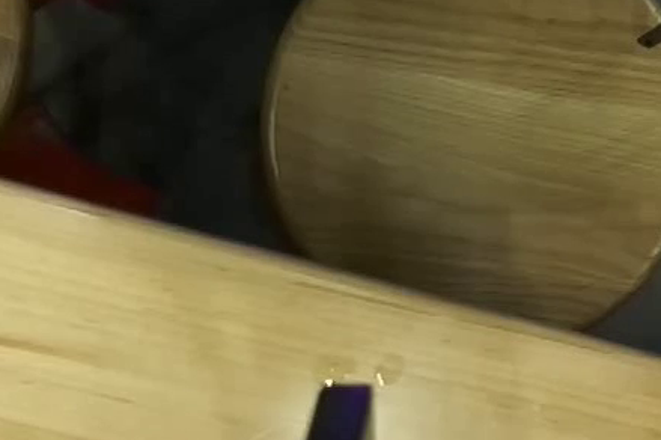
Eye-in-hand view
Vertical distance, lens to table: 506 mm
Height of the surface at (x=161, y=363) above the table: 0 mm
